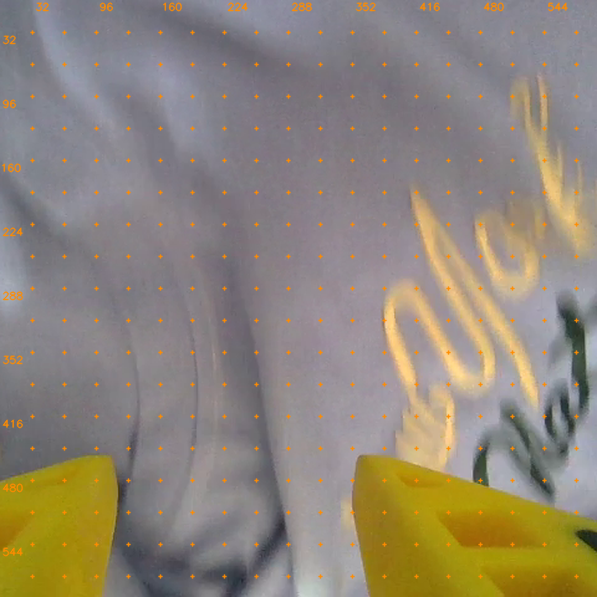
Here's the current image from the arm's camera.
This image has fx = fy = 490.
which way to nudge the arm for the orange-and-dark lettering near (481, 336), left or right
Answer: Right.
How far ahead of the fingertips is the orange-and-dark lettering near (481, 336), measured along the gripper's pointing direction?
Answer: 59 mm.
